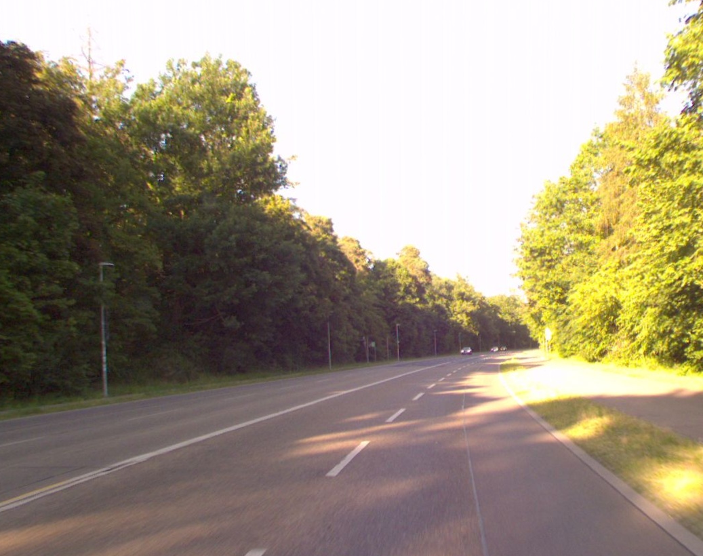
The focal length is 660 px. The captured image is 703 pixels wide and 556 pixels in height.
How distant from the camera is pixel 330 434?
11.6 m

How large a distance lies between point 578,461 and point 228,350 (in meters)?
35.8

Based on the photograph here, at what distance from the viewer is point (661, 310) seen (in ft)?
82.1

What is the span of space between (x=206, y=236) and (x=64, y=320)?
468 inches

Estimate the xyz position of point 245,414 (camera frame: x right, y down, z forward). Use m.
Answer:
(-2.52, 3.34, 16.31)

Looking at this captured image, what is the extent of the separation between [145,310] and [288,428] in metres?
23.4

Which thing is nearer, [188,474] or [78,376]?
[188,474]

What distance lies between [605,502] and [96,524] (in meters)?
4.78

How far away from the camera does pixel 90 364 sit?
30483 millimetres

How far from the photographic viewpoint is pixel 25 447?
11.6 meters

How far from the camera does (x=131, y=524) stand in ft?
19.8

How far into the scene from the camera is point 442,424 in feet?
41.8

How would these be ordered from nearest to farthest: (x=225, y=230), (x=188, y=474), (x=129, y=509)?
(x=129, y=509), (x=188, y=474), (x=225, y=230)

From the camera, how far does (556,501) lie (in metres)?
6.06

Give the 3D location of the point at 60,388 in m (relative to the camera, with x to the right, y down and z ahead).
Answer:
(-11.16, 4.39, 27.00)

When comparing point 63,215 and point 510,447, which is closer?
point 510,447

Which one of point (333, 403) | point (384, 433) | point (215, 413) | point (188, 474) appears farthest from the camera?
point (333, 403)

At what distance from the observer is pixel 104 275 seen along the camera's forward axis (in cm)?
2855

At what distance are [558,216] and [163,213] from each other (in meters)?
33.0

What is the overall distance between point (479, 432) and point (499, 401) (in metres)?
7.05

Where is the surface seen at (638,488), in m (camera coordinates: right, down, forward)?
(3.07, 2.21, 6.52)

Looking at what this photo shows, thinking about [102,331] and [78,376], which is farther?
[102,331]

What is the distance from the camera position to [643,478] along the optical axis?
694cm
